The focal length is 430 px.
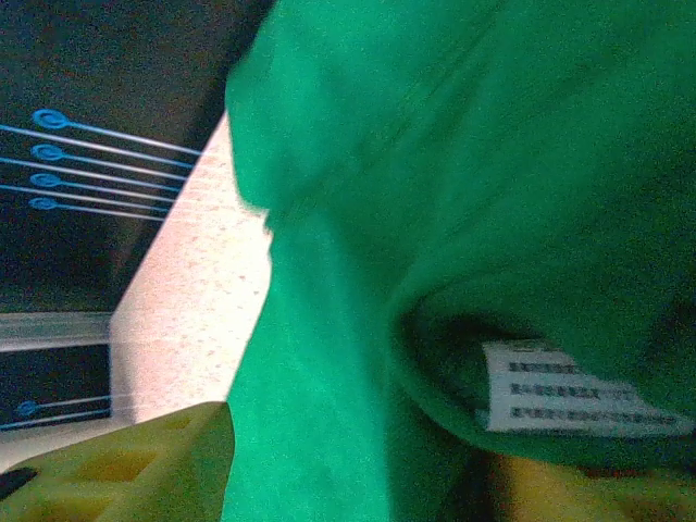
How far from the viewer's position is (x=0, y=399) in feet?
1.77

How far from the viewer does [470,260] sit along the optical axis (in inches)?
3.46

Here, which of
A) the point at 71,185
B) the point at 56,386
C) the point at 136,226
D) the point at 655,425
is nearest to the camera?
the point at 655,425

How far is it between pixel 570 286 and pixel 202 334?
243 millimetres

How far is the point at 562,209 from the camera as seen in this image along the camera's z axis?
0.08 m

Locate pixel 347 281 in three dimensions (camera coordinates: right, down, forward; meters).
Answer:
(-0.001, 0.005, 0.146)

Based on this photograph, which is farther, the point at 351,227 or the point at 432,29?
the point at 351,227

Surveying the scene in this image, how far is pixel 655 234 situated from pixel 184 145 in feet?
1.00

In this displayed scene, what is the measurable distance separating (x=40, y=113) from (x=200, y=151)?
0.10 meters

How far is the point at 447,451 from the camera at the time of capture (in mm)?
87

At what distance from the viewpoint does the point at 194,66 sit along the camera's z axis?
0.25 m

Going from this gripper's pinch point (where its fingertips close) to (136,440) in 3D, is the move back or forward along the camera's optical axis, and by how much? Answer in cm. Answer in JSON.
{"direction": "back", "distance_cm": 2.1}

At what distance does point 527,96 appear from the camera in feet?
0.32

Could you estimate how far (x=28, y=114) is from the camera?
259mm

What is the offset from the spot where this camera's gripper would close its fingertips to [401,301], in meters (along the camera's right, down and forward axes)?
(0.010, -0.027, 0.001)

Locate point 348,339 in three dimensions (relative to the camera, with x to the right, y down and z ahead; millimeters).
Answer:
(0, 25, 145)

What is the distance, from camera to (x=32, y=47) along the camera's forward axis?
0.723 ft

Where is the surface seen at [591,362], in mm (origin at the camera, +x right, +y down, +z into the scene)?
(42, 17, 73)

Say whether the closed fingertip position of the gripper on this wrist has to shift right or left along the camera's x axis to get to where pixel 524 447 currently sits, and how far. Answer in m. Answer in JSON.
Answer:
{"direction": "right", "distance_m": 0.028}

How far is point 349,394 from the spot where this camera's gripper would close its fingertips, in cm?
5.2

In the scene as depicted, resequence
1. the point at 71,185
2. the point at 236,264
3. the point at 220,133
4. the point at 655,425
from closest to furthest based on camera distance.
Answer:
1. the point at 655,425
2. the point at 236,264
3. the point at 220,133
4. the point at 71,185

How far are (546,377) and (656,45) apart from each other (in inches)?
2.54

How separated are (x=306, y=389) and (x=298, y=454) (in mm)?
26

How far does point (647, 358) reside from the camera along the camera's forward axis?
70 mm

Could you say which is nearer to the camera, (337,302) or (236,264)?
(337,302)

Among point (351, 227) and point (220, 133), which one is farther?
point (220, 133)

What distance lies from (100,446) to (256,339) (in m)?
0.13
